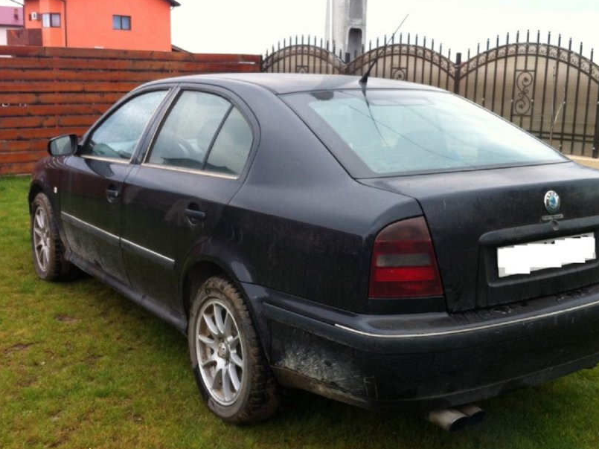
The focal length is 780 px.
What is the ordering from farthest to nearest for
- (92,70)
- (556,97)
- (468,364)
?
(92,70), (556,97), (468,364)

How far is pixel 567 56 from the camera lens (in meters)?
9.05

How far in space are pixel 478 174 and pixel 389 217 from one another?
0.60m

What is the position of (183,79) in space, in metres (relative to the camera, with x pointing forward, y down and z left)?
(4.48, -0.83, 0.66)

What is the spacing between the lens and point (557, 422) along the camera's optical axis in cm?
359

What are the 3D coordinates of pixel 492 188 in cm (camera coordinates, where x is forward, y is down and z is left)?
(297, -14, -75)

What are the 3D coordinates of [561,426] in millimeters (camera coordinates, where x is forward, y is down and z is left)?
(3551, 934, -1211)

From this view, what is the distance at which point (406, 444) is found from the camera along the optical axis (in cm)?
341

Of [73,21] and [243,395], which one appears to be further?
[73,21]

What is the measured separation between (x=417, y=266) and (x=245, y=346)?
3.03ft

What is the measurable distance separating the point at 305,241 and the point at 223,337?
84 centimetres

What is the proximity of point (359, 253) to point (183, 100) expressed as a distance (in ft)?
6.24

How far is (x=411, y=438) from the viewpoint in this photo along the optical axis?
11.3ft

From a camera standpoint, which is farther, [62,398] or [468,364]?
[62,398]

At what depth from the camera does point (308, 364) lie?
303cm

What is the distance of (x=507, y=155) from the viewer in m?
3.56

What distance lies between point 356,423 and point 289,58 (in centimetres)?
1068

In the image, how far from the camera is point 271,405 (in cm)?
342

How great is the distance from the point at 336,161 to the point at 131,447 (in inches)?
59.9

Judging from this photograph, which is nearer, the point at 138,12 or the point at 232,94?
the point at 232,94

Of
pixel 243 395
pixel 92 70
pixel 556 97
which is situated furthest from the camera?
pixel 92 70

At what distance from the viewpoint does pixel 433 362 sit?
2.76 metres

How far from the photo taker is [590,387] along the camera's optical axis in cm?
396
